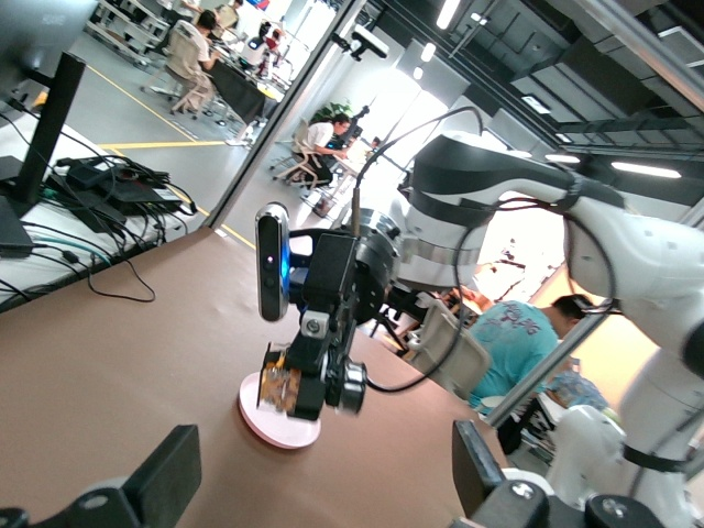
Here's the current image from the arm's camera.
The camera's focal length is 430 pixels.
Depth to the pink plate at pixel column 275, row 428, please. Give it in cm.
81.2 centimetres.
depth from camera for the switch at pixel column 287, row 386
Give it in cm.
43.5 centimetres.
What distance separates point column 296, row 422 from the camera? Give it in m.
0.864 metres.
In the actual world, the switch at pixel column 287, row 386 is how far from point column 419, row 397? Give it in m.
1.009 metres.
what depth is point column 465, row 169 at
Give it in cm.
45.7 centimetres.
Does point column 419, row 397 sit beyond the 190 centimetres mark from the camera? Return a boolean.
False
